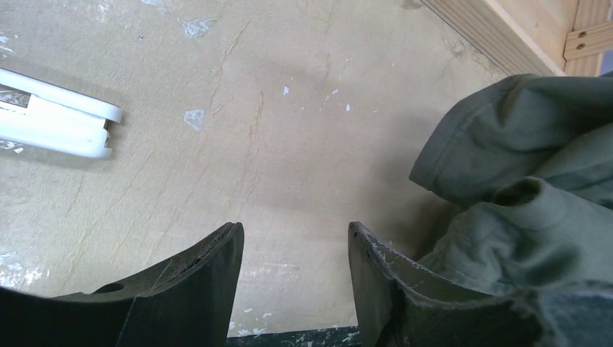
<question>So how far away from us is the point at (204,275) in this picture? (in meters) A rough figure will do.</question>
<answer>I'd estimate 0.09 meters.</answer>
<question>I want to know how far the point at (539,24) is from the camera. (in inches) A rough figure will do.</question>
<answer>I'd estimate 19 inches.</answer>
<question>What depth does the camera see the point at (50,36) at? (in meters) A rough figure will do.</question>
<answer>That's 0.20 meters.</answer>
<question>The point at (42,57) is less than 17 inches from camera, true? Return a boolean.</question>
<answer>True</answer>
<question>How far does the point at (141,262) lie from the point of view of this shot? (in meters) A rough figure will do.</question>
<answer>It's about 0.23 meters away.</answer>
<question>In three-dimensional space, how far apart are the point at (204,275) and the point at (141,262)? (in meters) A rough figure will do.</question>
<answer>Just about 0.17 meters.</answer>
